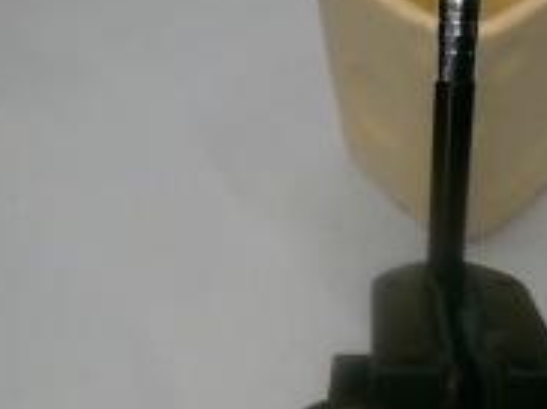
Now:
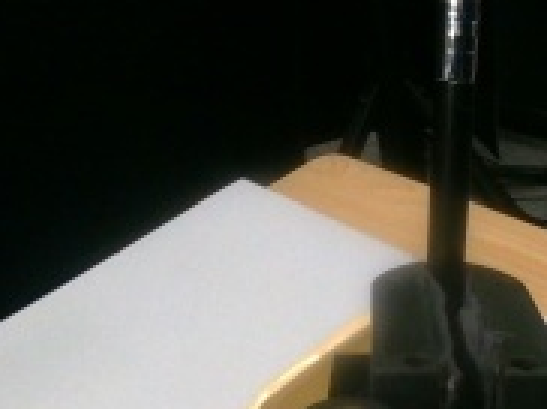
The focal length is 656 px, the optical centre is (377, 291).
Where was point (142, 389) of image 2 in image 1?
out of view
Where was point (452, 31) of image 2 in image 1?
moved
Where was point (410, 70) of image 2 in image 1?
out of view
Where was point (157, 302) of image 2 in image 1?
out of view
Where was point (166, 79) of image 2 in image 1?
out of view
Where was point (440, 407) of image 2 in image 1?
on the gripper
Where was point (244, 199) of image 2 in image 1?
out of view
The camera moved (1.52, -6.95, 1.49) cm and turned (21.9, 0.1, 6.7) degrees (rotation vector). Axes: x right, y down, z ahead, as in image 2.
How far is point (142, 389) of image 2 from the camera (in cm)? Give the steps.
In image 1: out of view, so can't triangulate
Depth ~ 39.0 cm
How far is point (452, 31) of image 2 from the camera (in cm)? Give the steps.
In image 1: it moved, so can't triangulate
Depth ~ 9.3 cm
